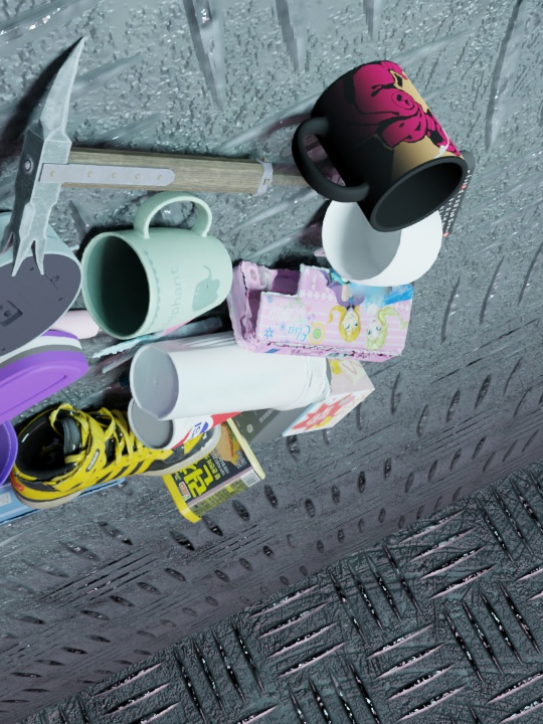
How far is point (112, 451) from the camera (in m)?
0.94
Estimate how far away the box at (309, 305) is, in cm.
91.0
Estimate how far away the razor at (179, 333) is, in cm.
96.4
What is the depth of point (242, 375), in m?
0.86
